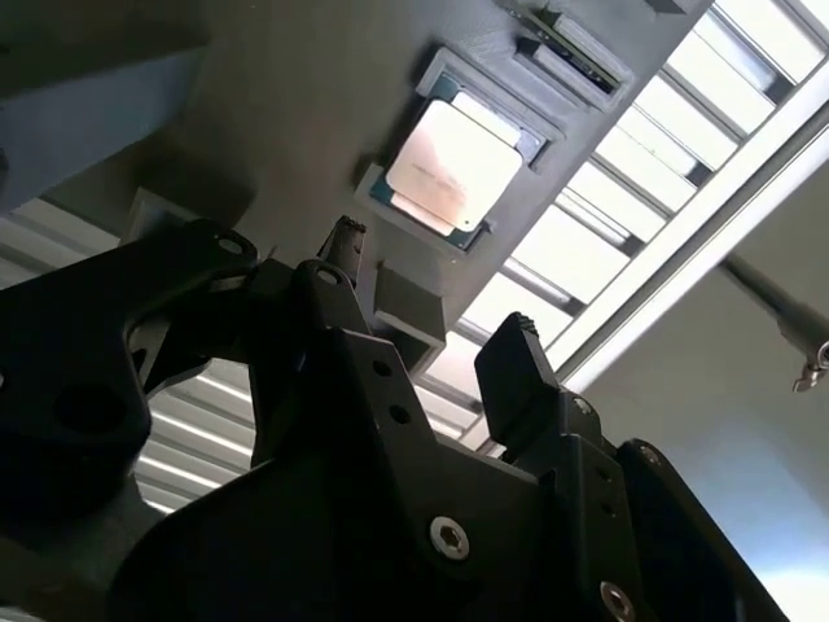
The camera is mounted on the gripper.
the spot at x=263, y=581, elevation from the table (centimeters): 17.7
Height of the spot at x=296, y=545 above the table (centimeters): 17.2
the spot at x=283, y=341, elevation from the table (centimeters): 12.5
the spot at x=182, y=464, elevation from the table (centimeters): 0.0
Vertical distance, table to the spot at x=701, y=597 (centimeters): 16.7
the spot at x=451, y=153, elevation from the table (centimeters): 1.8
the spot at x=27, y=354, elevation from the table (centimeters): 15.7
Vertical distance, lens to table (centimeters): 20.8
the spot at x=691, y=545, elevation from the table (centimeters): 15.9
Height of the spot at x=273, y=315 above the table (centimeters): 12.1
